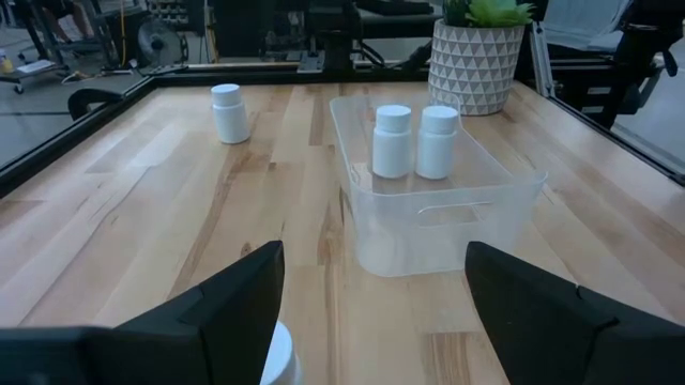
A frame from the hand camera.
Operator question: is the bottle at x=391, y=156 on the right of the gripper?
yes

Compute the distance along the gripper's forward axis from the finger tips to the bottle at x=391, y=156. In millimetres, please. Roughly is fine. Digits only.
291

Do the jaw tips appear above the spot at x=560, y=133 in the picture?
no

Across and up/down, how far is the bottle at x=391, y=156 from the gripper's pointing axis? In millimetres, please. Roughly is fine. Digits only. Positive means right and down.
[41, 37]

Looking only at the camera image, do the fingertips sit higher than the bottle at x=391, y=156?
no

